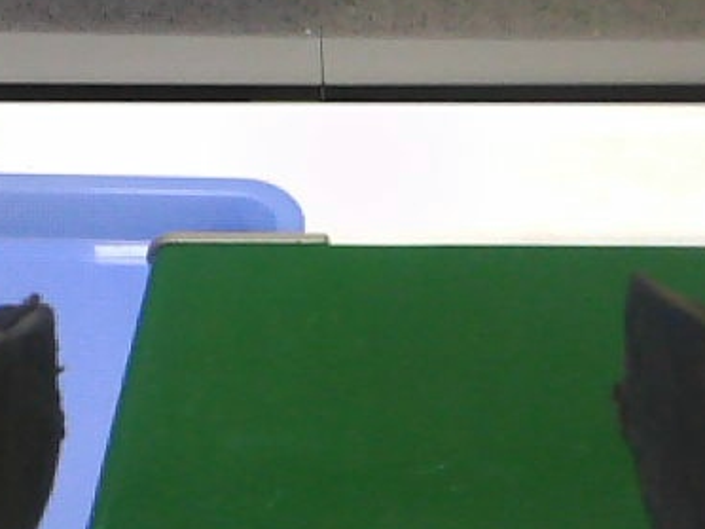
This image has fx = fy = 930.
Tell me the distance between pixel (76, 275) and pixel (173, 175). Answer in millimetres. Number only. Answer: 84
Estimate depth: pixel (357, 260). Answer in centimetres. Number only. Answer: 40.2
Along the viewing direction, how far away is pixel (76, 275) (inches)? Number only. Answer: 19.1
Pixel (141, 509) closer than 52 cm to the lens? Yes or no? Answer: yes
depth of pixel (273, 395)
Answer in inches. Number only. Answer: 14.2
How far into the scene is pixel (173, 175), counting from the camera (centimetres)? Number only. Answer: 53.2
